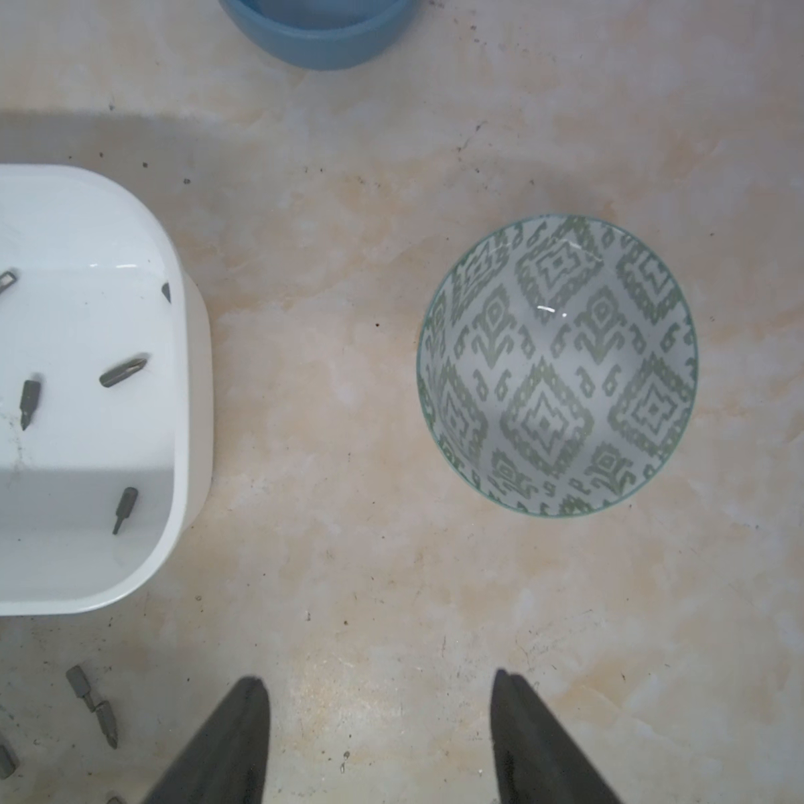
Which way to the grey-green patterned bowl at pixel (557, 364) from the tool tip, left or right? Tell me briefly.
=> Hmm, right.
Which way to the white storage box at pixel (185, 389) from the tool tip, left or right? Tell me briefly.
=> Hmm, left.
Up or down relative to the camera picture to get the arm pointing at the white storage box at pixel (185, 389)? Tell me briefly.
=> Looks like up.
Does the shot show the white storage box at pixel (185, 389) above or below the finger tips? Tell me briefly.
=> The white storage box at pixel (185, 389) appears above the finger tips in the shot.
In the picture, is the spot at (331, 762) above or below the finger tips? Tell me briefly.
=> In the picture, the spot at (331, 762) is below the finger tips.
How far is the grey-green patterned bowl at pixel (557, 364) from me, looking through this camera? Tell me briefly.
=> Its depth is about 23.3 cm.
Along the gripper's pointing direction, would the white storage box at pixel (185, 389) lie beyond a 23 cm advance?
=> Nope.
